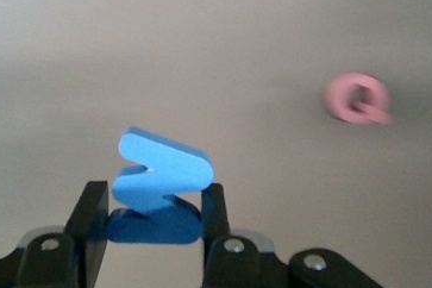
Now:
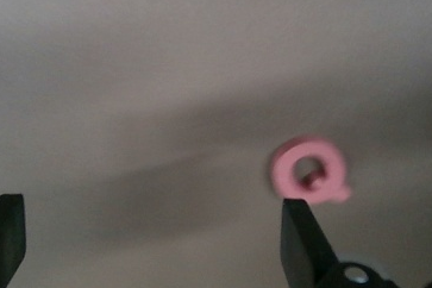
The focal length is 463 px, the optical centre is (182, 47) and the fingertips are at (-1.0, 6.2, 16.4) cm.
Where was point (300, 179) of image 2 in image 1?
[351, 104]
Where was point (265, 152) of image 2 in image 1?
[324, 82]
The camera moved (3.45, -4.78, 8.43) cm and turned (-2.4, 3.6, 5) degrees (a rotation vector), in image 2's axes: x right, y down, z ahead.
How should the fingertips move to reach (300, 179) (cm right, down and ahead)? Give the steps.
In image 1: (351, 104)
Lens distortion: small
Corrected for the turn = (351, 104) rotated by (2.4, -3.6, -5) degrees = (322, 70)
Shift in y = 70 - 179 = -109 px
Pixels from centre = 70 - 47 = 23 px
Depth = (focal length · move down - pixels from centre · move ahead) / shift = (463 · (-4.78) - 23 · 8.43) / (-109) = (-2213.14 - 193.89) / (-109) = -2407.03 / (-109) = 22.1 cm
Right of the camera = (x - centre x) · depth / focal length = (300 - 182) · 22.1 / 463 = 5.6 cm
Down from the camera = (y - centre y) · depth / focal length = (179 - 47) · 22.1 / 463 = 6.3 cm
Offset = (right, down, depth) - fingertips = (5.6, 6.3, 22.1) - (-1.0, 6.2, 16.4) = (6.6, 0.1, 5.7) cm
If I closed now, would that point be between the fingertips? no
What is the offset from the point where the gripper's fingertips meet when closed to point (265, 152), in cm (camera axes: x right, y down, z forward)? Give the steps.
In image 1: (324, 82)
Lens distortion: small
Corrected for the turn = (324, 82) rotated by (2.4, -3.6, -5) degrees = (294, 51)
Shift in y = 51 - 152 = -101 px
Pixels from centre = 51 - 47 = 4 px
Depth = (focal length · move down - pixels from centre · move ahead) / shift = (463 · (-4.78) - 4 · 8.43) / (-101) = (-2213.14 - 33.72) / (-101) = -2246.86 / (-101) = 22.2 cm
Right of the camera = (x - centre x) · depth / focal length = (265 - 182) · 22.2 / 463 = 4.0 cm
Down from the camera = (y - centre y) · depth / focal length = (152 - 47) · 22.2 / 463 = 5.0 cm
Offset = (right, down, depth) - fingertips = (4.0, 5.0, 22.2) - (-1.0, 6.2, 16.4) = (5.0, -1.2, 5.8) cm
If I closed now, would that point be between the fingertips? no
